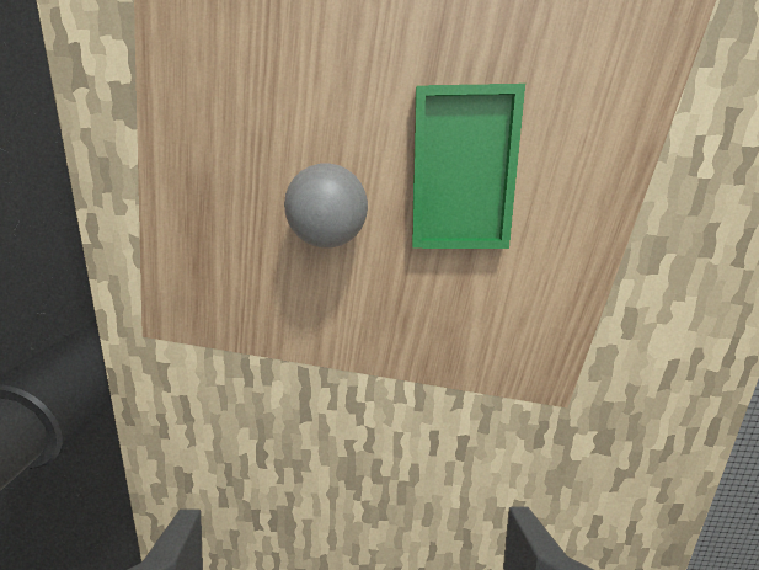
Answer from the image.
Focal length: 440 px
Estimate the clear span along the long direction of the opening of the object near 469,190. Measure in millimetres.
96 millimeters.
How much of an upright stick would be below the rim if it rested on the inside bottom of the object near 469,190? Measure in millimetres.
8 millimeters.
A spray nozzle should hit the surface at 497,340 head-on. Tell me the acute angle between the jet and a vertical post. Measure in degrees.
0°.
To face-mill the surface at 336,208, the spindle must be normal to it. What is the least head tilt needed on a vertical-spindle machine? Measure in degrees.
22°.
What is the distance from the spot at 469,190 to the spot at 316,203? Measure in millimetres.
113 millimeters.
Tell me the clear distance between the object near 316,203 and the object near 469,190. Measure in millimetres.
34 millimeters.
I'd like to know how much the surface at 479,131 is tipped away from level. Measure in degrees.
0°.
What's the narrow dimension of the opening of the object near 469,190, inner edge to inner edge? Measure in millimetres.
58 millimeters.
